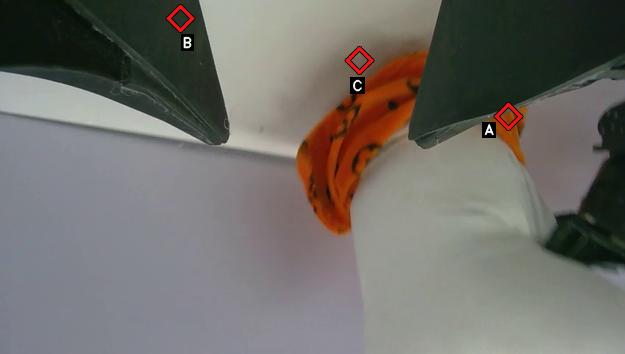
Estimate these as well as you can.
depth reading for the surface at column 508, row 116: 0.467 m.
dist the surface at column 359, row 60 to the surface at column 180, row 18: 0.596 m.
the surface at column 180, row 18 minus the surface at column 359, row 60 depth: -0.549 m.
